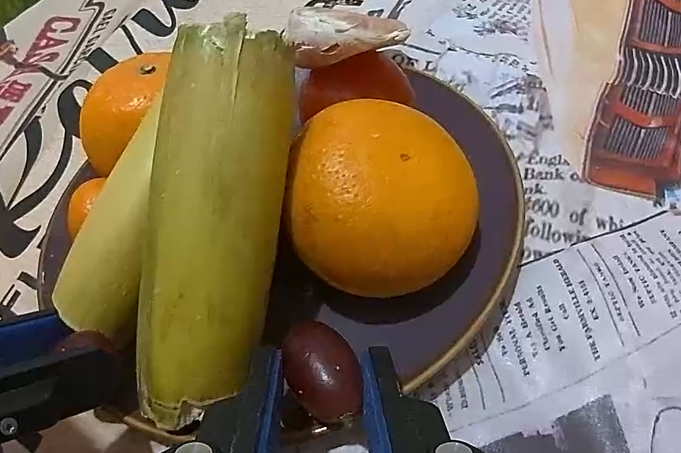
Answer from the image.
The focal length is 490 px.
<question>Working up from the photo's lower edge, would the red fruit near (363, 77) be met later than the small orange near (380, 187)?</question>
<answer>yes</answer>
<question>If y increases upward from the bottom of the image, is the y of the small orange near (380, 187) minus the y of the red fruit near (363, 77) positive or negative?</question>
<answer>negative</answer>
